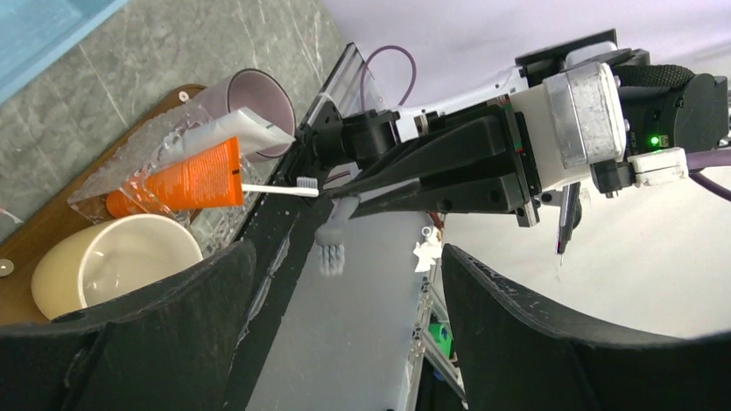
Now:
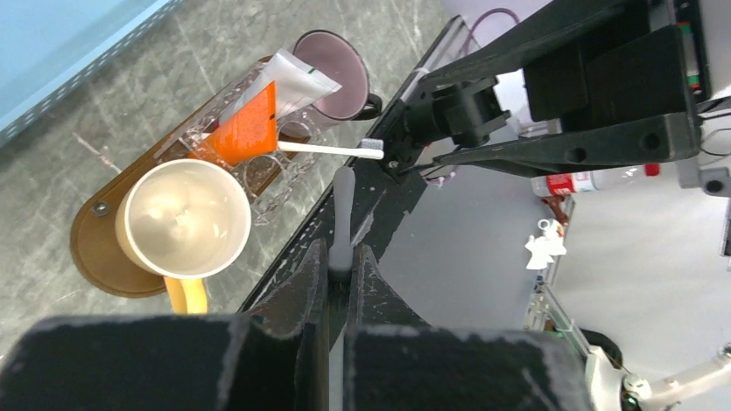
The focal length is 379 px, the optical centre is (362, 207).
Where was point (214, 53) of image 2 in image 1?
[123, 78]
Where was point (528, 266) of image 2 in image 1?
[416, 269]
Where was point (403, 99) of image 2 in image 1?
[309, 123]
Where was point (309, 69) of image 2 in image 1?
[266, 124]
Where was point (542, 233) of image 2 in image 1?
[425, 239]
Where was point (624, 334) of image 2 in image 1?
hidden
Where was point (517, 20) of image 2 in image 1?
[404, 54]
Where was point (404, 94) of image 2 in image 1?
[310, 118]
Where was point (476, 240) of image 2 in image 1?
[375, 251]
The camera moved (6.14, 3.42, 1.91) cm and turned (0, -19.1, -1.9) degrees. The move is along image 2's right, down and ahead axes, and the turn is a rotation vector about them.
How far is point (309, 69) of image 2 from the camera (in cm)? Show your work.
Match in image 1: (266, 124)
Lens distortion: small
Corrected for the turn = (266, 124) rotated by (0, 19.1, 1.9) degrees = (397, 125)
Disparity in x = 397 - 309 = 88 px
Pixels from centre = 397 - 362 = 35 px
Depth = (focal length · move right - pixels from centre · move ahead) / disparity = (379 · 6.14 - 35 · 1.91) / 88 = (2327.06 - 66.85) / 88 = 2260.21 / 88 = 25.7 cm
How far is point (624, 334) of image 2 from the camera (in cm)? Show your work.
Match in image 1: hidden, so can't triangulate
Depth ≈ 144.8 cm
